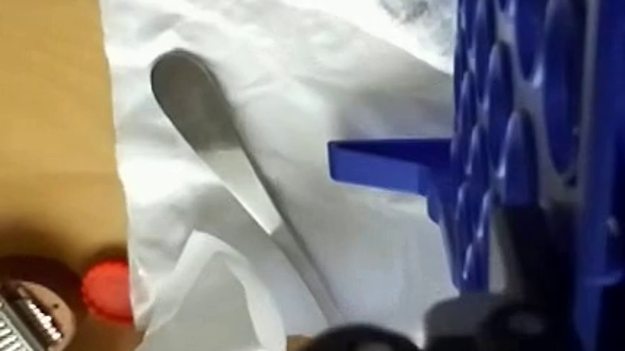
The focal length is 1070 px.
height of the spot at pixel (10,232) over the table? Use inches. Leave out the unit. 0.0
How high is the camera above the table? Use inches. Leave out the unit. 14.4
